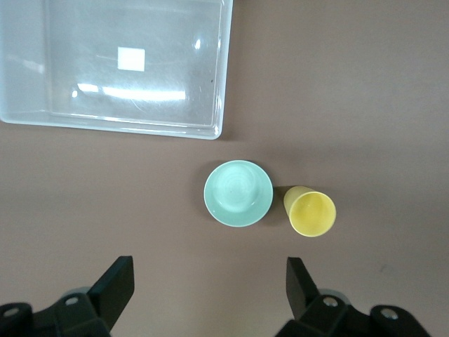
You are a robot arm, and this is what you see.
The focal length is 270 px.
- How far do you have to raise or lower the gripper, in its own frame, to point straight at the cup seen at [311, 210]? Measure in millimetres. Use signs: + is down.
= 39
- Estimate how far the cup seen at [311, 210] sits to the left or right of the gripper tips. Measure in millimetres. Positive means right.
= 165
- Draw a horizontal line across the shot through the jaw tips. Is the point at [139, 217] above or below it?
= above
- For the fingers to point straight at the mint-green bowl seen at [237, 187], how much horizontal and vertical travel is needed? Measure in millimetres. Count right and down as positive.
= (30, -1)
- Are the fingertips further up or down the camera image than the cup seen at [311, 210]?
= down
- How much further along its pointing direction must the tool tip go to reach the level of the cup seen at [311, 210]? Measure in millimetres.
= 335
